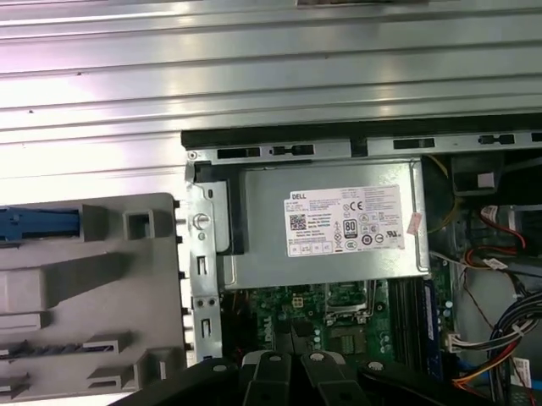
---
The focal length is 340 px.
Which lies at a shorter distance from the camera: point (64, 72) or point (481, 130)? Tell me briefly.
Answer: Point (481, 130) is in front.
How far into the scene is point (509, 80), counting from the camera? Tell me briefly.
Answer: Depth: 39.3 cm.
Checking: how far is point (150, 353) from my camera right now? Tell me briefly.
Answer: Approximately 35.0 cm.
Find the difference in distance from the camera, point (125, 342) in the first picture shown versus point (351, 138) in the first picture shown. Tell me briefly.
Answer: 14.1 cm.
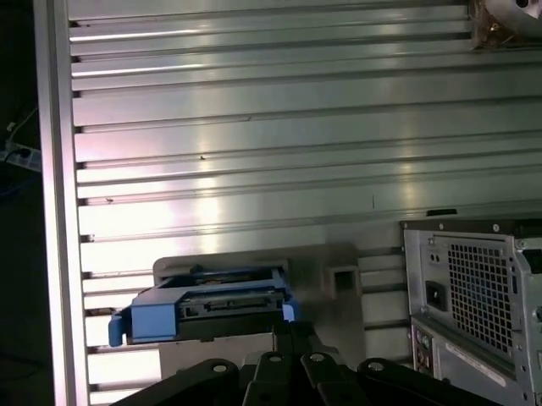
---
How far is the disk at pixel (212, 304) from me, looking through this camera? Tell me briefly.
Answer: Somewhere near 21.0 cm.
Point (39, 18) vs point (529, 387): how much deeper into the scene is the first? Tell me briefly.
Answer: 17.1 cm more distance.
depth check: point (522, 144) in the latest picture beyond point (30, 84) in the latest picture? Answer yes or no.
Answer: No
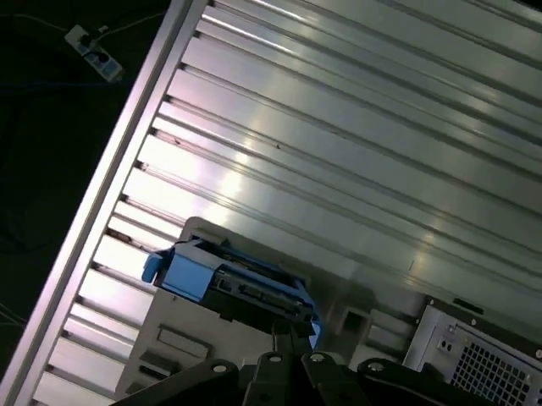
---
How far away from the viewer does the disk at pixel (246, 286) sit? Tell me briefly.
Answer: It's 21.0 cm away.
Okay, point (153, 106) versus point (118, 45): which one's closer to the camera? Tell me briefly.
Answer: Point (153, 106), it seems.
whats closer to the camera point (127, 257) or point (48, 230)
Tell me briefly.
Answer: Point (127, 257) is closer.
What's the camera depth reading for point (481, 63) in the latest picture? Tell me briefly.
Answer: About 37.5 cm.
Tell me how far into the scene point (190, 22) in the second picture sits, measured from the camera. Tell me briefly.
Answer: Estimated at 37.5 cm.
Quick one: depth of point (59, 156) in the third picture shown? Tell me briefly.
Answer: Around 119.7 cm.
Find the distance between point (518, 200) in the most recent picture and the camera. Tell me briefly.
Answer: It's roughly 36.9 cm from the lens.
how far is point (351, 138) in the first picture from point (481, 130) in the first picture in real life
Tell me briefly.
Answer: About 8.4 cm.
